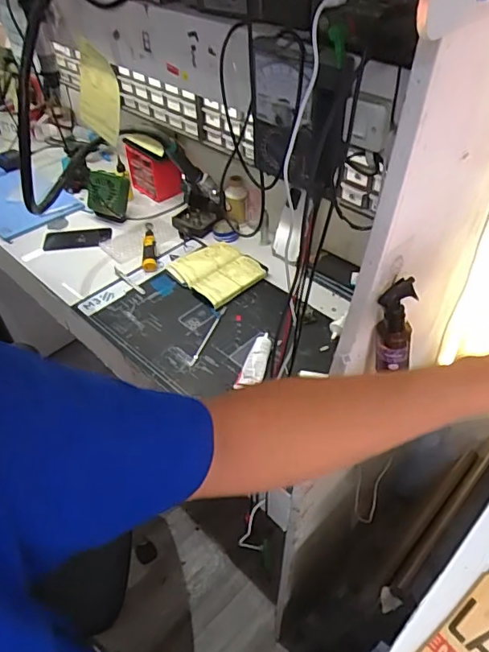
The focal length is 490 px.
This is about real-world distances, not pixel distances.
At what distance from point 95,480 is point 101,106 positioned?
67.1cm

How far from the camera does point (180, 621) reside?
4.178 feet

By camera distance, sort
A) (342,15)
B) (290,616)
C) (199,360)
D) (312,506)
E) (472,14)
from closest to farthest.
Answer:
(472,14)
(342,15)
(312,506)
(199,360)
(290,616)

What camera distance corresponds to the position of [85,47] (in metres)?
0.713

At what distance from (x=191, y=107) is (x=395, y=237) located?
22.97 inches

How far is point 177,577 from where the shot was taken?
4.373 ft

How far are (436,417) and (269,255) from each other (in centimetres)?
75.1

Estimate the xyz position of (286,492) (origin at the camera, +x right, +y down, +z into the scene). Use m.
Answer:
(0.061, 0.239, 0.708)

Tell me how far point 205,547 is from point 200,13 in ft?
4.188

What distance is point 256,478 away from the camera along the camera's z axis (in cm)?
39.1

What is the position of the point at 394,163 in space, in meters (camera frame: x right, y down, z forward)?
(0.125, -0.136, 0.409)

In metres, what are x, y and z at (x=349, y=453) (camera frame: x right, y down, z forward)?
(0.083, 0.101, 0.389)

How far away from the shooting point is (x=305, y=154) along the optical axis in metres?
0.537

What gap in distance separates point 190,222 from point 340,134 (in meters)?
0.645

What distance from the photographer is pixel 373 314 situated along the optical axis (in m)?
0.524

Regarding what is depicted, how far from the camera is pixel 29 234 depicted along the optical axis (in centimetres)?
110.6

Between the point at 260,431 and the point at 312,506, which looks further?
the point at 312,506

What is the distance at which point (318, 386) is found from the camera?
40.6cm

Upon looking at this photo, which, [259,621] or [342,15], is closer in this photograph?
[342,15]

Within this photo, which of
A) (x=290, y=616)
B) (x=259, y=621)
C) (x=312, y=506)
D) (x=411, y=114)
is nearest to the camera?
(x=411, y=114)

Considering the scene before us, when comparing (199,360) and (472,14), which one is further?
(199,360)

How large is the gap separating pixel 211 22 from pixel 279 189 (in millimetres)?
494

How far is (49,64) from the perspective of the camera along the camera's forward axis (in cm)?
77.9
